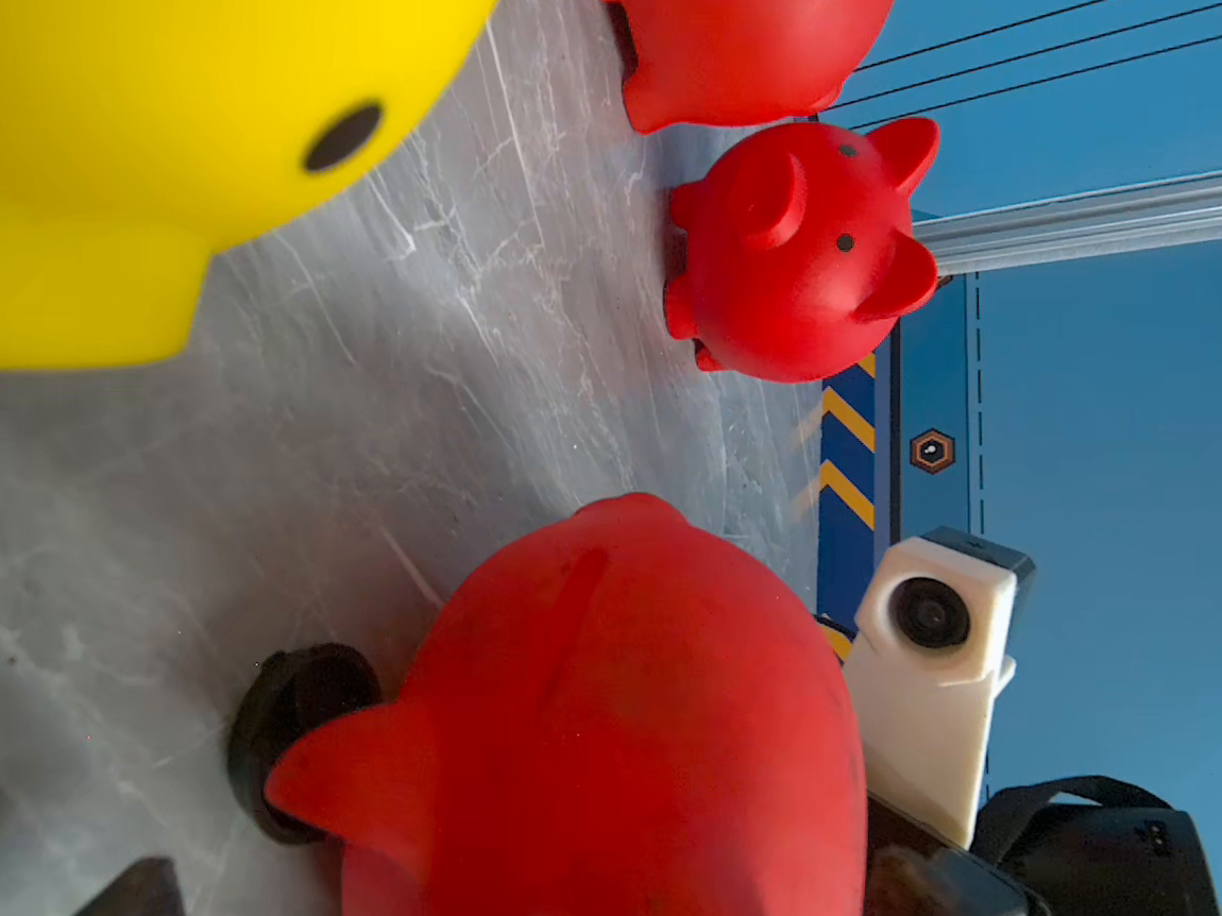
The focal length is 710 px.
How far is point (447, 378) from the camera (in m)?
0.19
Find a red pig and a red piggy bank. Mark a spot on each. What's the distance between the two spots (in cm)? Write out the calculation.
Red pig: at (591, 808), depth ≈ 10.0 cm
Red piggy bank: at (811, 264), depth ≈ 28.6 cm
Gap across the image ≈ 16.4 cm
Depth gap = 28.6 - 10.0 = 18.6 cm
Distance = √(gap across the image² + depth gap²) = √(16.4² + 18.6²) = 24.8 cm
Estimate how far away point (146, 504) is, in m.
0.12
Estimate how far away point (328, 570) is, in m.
0.15
